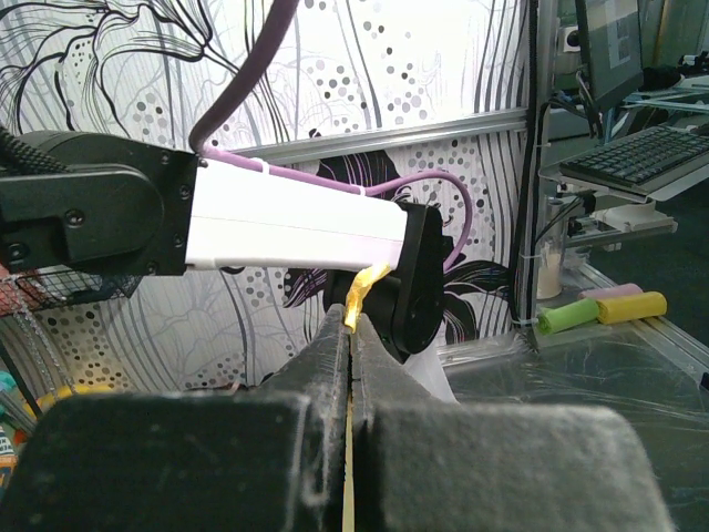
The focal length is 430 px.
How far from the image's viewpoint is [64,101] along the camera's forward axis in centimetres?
63.0

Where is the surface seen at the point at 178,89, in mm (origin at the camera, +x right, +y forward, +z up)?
(-264, 641, 275)

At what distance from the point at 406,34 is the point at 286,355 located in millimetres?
613

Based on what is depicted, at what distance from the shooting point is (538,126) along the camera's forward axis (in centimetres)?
71.7

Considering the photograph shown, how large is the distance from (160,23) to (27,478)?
722 millimetres

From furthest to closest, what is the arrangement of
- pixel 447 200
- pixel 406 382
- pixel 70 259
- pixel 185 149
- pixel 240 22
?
pixel 447 200 → pixel 185 149 → pixel 240 22 → pixel 70 259 → pixel 406 382

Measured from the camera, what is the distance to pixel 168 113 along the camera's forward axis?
25.78 inches

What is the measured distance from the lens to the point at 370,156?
720 mm

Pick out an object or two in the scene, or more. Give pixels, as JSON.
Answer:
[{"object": "bag", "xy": [359, 297]}]

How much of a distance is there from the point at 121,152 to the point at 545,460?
0.163m

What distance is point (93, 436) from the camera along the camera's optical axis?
1.29 inches

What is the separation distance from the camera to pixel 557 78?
26.52 inches

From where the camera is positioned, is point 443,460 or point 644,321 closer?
point 443,460

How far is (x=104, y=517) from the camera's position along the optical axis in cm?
2.9

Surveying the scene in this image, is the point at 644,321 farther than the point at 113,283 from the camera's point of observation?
Yes

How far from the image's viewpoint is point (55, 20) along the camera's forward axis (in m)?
0.586

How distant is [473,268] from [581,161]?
264 millimetres

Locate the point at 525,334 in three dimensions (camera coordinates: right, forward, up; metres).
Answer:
(0.350, 0.881, -0.126)
